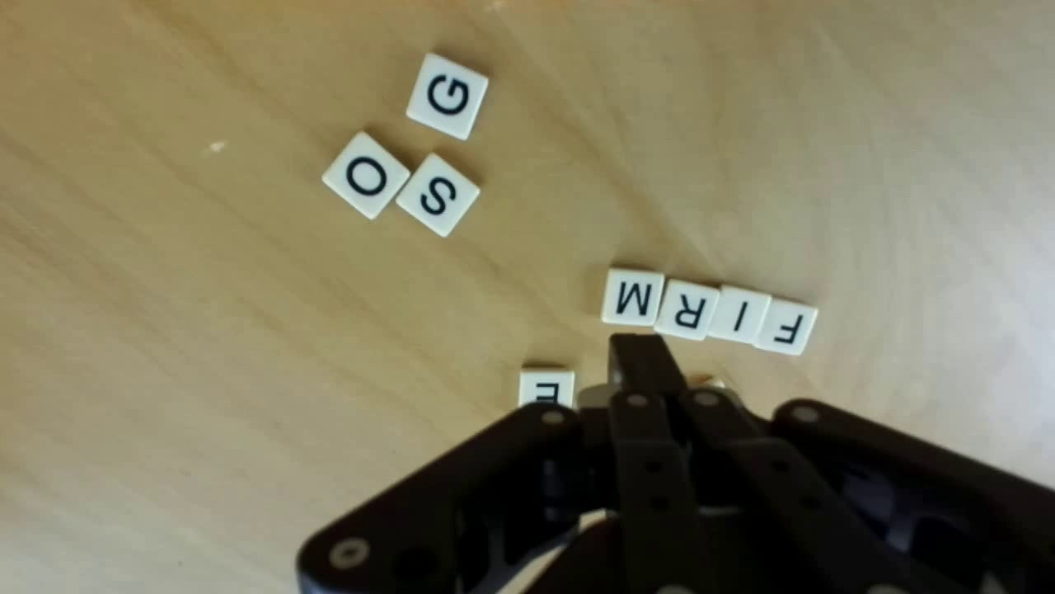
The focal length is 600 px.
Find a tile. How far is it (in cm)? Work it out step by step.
Position in the image: (448, 87)
Opposite edges: (415, 83), (478, 109)
Span in pixels = sqrt((478 - 415)^2 + (109 - 83)^2) = 68 px
True span: about 1.9 cm
Depth = focal length * true span / span in pixels = 600 * 1.9 / 68 = 16.8 cm
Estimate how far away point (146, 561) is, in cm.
21.3
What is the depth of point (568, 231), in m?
0.19
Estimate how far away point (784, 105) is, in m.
0.19
